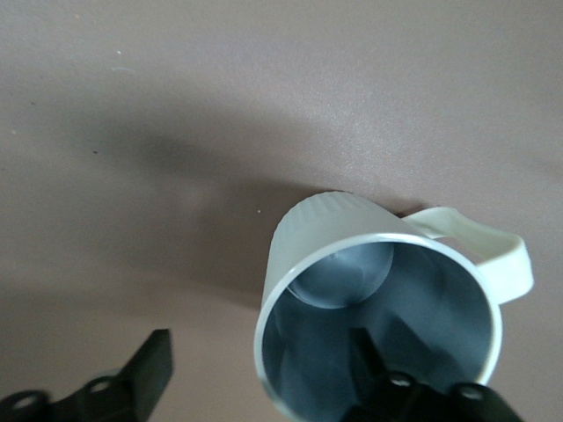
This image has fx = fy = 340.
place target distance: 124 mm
From the camera's viewpoint, is the point at x=280, y=387 closer in than the point at x=288, y=99? Reply YES or NO. YES
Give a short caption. Black gripper at a white mug
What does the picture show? A white mug with a handle sits on a plain greyish surface, with one of the black gripper's fingers reaching into its opening and the other off to the left.
How far away does the cup at x=325, y=236 sit from the point where this was shot? Round it. 5 inches
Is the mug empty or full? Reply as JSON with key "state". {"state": "empty"}
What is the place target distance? The place target distance is 124 mm.
Could you work out the distance between the cup at x=325, y=236 and the point at x=347, y=370? Round it. 3 inches
